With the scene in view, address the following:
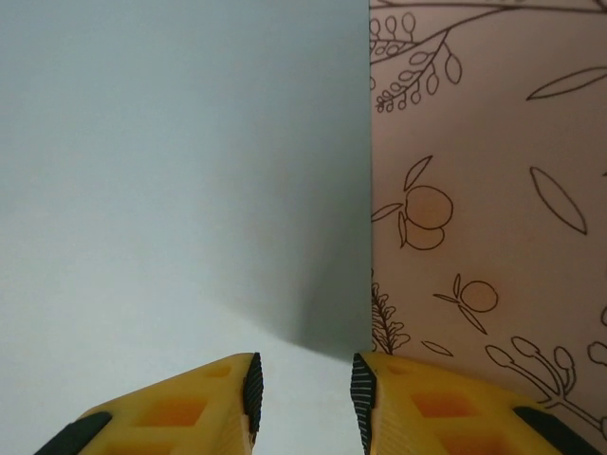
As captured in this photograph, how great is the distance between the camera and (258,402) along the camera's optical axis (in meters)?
0.089

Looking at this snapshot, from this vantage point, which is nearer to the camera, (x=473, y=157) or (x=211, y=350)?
(x=473, y=157)

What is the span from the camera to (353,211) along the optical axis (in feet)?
0.268

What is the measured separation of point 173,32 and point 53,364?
0.180m

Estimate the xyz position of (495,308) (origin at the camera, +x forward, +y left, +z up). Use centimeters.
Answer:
(7.3, -3.7, -1.6)

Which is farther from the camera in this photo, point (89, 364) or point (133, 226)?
point (89, 364)

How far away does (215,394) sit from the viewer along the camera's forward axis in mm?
69

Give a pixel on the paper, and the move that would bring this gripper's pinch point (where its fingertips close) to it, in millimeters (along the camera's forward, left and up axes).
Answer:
[181,172], offset (11, 36, 51)

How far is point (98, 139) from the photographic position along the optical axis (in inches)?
4.65

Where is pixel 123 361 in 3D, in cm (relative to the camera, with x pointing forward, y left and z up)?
(15.0, 7.5, -5.5)

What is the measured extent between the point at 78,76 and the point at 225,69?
0.194 ft

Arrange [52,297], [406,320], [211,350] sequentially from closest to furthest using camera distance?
1. [406,320]
2. [211,350]
3. [52,297]

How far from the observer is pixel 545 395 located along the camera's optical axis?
0.238 ft

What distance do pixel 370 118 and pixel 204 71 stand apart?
0.044m

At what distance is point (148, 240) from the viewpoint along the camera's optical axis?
4.72 inches

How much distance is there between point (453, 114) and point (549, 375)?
5.4 cm

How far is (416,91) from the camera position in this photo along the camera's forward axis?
6.9 centimetres

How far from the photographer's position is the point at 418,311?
0.081m
